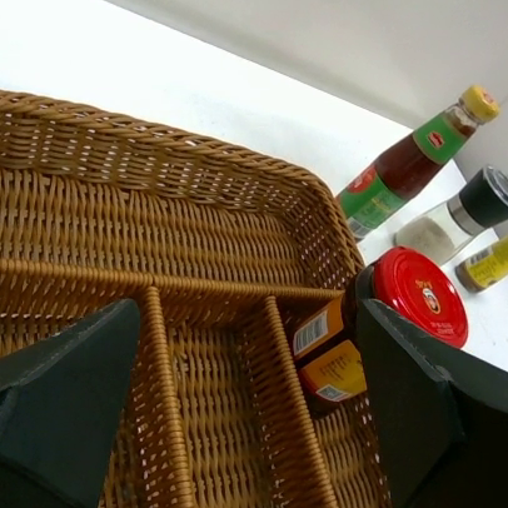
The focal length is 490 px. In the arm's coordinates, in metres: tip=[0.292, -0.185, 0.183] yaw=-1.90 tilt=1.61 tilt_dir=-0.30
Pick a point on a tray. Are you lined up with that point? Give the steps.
Tray: at (71, 207)
Where the gripper would land if lowered vertically: (77, 464)
Error right in the picture ≈ -0.047 m
Error up in the picture ≈ 0.160 m
Picture right, in the arm's axes = (cos(yaw), sin(yaw)) = (cos(-1.90), sin(-1.90)) = (-0.323, -0.946)
Picture up, in the arm's axes = (-sin(yaw), cos(yaw)) = (0.946, -0.323)
Move = error right × picture right + error up × picture up = -0.047 × (-0.323, -0.946) + 0.160 × (0.946, -0.323) = (0.167, -0.007) m
New position = tip + move = (0.292, -0.185) + (0.167, -0.007) = (0.459, -0.192) m
Distance to move = √(0.167² + (-0.007)²) = 0.167 m
Lined up (within 0.02 m)? 0.167 ≥ 0.02, so no
